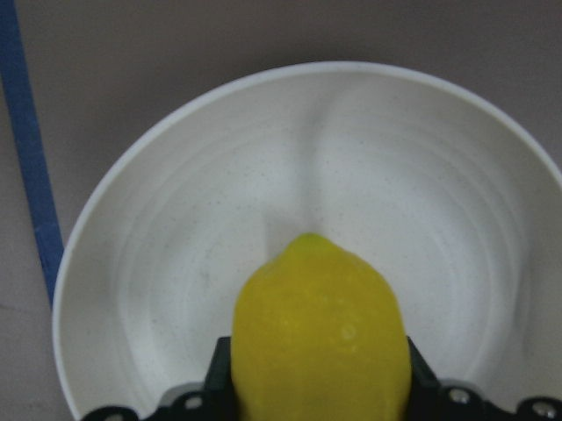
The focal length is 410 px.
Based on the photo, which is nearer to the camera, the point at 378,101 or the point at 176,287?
the point at 378,101

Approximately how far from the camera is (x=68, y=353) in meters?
0.15

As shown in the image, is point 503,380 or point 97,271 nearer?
point 97,271

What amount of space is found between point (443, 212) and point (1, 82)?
172 mm

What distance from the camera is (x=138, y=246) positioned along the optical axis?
15.4 cm

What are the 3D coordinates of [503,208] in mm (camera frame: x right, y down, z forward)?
(83, -1, 154)

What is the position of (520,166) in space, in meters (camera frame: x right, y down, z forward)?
(0.082, -0.015, 0.141)

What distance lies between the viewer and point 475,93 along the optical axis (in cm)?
15.5

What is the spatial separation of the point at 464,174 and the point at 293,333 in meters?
0.09

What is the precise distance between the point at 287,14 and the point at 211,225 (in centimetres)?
8.2

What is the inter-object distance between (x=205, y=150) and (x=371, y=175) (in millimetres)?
63

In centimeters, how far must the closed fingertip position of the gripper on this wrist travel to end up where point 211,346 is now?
4.3

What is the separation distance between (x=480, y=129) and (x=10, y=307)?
193mm

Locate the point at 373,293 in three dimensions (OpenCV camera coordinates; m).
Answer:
(0.029, 0.027, 0.131)

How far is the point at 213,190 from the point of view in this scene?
0.505 ft

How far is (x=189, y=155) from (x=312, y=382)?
84 mm

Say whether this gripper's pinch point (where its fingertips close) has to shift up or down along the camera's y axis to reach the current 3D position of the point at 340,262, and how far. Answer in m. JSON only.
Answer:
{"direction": "up", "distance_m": 0.040}

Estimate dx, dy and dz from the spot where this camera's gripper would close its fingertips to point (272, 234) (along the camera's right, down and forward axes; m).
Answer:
(-0.016, -0.048, 0.001)

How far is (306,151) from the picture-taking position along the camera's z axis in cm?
15.2

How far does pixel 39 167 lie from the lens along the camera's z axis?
154 mm

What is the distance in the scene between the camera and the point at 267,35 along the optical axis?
0.15 m

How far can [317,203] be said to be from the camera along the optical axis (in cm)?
15.9

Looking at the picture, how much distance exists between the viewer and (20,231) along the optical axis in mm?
160

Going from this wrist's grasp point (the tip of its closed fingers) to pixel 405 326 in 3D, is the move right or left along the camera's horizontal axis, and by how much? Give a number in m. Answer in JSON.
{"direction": "right", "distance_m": 0.040}

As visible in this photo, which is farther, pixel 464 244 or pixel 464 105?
pixel 464 244
